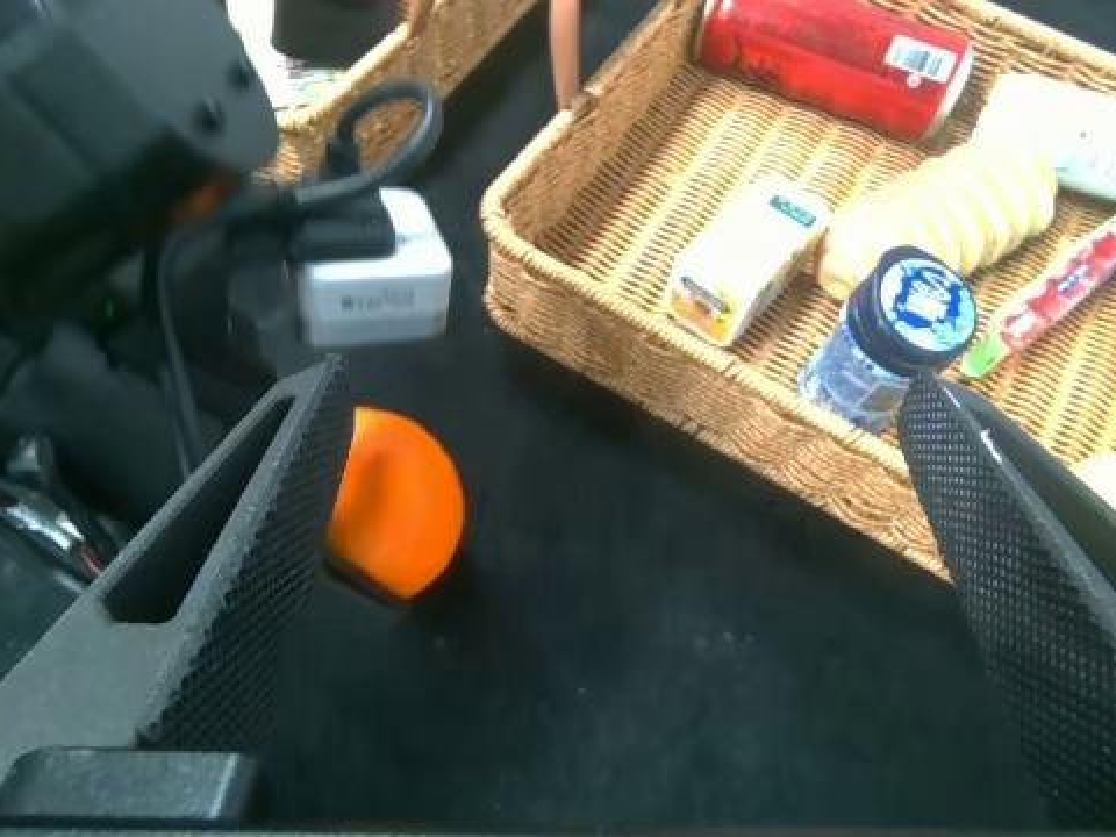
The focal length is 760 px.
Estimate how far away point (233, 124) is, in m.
0.157
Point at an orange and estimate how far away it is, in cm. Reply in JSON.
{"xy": [394, 498], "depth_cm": 26.5}
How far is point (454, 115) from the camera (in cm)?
45.0
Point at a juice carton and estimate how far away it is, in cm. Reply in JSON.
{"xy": [749, 256], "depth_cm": 35.7}
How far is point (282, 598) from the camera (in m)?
0.099
